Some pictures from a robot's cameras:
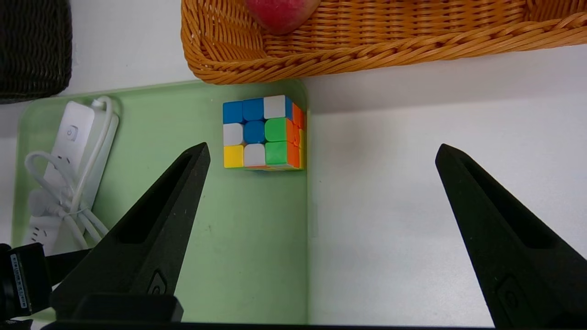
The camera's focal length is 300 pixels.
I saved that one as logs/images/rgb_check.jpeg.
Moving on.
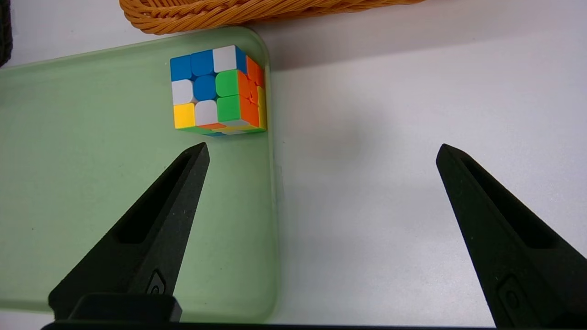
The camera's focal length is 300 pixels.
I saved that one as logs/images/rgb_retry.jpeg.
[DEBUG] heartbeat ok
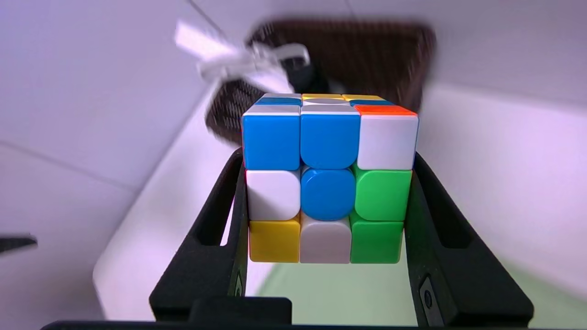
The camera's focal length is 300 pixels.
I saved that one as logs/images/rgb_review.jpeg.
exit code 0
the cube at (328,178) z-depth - 0.112 m
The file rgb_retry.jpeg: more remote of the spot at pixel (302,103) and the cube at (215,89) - The spot at pixel (302,103)
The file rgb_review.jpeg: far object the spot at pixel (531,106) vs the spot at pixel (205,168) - The spot at pixel (205,168)
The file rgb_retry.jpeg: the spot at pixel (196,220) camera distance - 0.283 m
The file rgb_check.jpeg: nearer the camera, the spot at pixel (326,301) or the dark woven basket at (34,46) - The spot at pixel (326,301)
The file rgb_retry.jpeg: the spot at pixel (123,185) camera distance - 0.304 m
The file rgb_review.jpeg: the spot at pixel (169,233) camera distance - 0.541 m
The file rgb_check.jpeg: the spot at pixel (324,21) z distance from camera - 0.280 m
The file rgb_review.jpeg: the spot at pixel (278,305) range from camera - 0.066 m
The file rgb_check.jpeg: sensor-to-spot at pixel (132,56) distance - 0.360 m
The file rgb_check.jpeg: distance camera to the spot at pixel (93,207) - 0.352 m
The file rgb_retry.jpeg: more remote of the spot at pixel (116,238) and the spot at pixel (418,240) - The spot at pixel (418,240)
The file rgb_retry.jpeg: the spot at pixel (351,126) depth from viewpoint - 0.257 m
